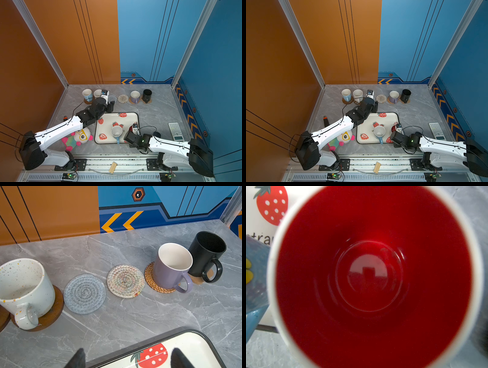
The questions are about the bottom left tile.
### I'm curious how wide the free cream mat @ (x=126, y=280) is.
A. 4.2 inches
B. 6.1 inches
A. 4.2 inches

### Camera-to-free cream mat @ (x=126, y=280) range?
A. 16.2 inches
B. 8.1 inches
A. 16.2 inches

